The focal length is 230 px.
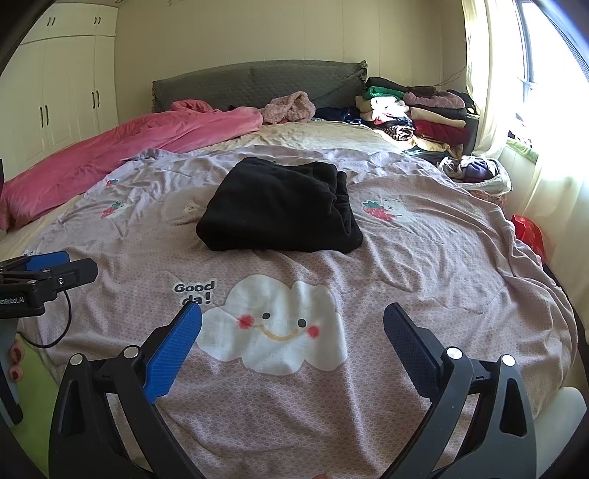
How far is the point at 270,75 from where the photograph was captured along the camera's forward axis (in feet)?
5.496

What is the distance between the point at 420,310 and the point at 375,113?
1.694m

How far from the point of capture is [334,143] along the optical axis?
88.9 cm

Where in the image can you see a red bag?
(530, 232)

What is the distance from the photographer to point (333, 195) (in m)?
0.267

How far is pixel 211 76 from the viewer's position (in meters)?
1.664

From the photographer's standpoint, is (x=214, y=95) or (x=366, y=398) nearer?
(x=366, y=398)

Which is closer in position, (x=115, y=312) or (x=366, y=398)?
(x=366, y=398)

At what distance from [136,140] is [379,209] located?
39.65 inches

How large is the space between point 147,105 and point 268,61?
147.4 centimetres

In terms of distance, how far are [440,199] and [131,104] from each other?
122.25 inches

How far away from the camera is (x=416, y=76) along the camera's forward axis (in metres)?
1.686

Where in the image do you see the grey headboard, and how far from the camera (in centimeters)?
(257,81), 170.0 centimeters

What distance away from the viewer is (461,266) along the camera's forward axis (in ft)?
0.797

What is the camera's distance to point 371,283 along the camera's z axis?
0.220m

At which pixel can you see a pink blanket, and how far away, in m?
(129,147), 0.729 m

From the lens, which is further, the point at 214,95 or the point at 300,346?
the point at 214,95

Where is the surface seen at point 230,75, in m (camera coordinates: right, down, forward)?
(-0.595, -1.586, 1.670)

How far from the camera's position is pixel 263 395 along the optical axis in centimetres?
13.9

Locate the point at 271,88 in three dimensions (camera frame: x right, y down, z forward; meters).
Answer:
(-0.190, -1.410, 1.725)
